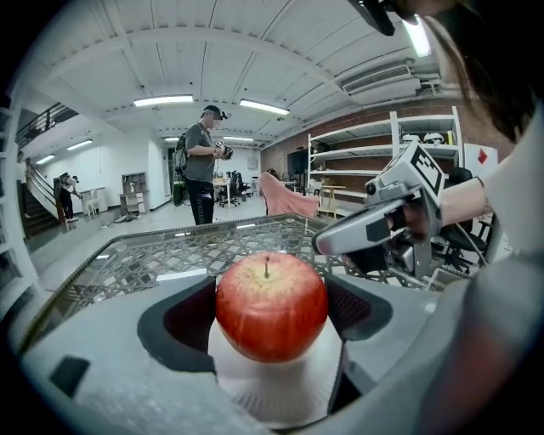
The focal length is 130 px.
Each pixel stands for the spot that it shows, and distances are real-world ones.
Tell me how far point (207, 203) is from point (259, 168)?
4.697 m

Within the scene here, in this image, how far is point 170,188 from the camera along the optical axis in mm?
5263

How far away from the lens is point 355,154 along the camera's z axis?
2.434 m

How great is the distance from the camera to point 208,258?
0.740 feet

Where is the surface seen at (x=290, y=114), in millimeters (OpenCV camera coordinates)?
(572, -3206, 3505)

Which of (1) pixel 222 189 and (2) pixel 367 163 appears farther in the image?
(1) pixel 222 189

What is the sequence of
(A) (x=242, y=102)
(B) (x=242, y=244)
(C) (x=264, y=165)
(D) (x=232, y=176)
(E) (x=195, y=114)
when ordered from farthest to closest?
(C) (x=264, y=165) > (D) (x=232, y=176) > (E) (x=195, y=114) > (A) (x=242, y=102) > (B) (x=242, y=244)

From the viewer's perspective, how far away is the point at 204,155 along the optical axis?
1183mm

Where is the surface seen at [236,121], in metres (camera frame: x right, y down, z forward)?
(-1.284, -3.302, 3.947)

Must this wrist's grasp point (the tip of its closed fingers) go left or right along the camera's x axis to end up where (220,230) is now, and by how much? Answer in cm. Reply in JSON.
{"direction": "left", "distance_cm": 15.7}

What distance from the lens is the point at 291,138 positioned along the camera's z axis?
15.263ft

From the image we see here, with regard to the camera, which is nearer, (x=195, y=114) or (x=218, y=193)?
(x=195, y=114)

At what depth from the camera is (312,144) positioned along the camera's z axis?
330.7 cm

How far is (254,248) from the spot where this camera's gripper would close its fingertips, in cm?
16.8

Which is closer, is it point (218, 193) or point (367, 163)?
point (367, 163)

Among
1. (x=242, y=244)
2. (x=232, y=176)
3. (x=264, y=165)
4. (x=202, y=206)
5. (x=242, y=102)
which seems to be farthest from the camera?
(x=264, y=165)

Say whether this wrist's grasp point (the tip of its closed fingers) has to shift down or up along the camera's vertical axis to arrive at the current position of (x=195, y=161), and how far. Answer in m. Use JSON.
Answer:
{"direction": "up", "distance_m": 0.598}

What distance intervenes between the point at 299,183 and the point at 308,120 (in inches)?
91.28

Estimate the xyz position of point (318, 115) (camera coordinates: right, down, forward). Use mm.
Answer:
(1466, -3159, 3382)

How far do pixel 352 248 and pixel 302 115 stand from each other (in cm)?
480.9

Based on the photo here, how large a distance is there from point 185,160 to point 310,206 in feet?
4.898

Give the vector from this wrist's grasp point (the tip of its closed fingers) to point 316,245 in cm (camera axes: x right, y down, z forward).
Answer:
(3.5, -2.2, 1.0)

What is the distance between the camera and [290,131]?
4.692 m

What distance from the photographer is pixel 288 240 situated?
310 mm

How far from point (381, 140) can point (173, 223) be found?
4772 mm

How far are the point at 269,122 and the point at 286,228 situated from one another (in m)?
5.013

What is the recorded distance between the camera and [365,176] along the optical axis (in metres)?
2.504
